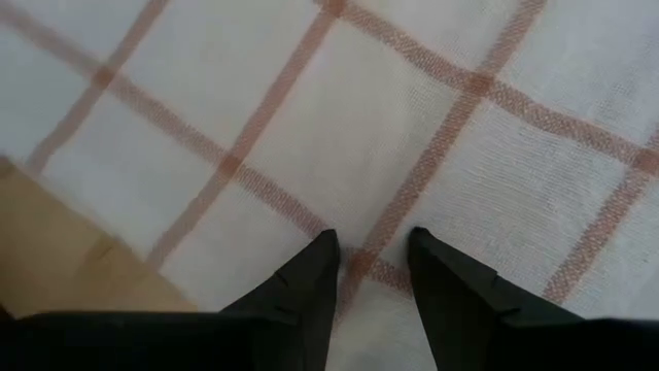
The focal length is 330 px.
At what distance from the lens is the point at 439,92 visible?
4.10 inches

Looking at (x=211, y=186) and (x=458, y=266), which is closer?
(x=458, y=266)

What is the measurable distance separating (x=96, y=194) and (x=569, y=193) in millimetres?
156

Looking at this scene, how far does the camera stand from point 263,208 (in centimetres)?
11.1

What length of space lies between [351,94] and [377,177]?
0.093ft

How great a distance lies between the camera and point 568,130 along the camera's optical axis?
0.097 meters

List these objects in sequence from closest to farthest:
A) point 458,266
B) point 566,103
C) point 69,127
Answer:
point 458,266
point 566,103
point 69,127

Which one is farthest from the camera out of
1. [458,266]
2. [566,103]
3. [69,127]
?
[69,127]

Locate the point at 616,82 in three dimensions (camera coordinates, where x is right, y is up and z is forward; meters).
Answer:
(0.083, 0.031, 0.096)

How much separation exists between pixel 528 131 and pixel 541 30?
3.1cm

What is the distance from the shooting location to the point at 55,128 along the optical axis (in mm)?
122

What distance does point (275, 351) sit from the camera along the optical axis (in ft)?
0.147

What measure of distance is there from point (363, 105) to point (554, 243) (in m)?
0.070

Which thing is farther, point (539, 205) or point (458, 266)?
point (539, 205)

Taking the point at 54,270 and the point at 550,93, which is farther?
the point at 54,270

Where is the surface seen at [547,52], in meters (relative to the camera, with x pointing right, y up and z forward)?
(0.065, 0.041, 0.099)

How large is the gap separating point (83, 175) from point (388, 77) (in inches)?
4.46

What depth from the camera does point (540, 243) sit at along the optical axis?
97 mm

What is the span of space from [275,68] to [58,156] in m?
0.088

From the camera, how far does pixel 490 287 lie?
0.066 meters

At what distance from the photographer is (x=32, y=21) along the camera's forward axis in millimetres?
125

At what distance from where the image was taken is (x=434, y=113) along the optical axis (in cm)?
10.5

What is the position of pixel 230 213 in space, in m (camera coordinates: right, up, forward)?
(-0.034, -0.008, 0.112)
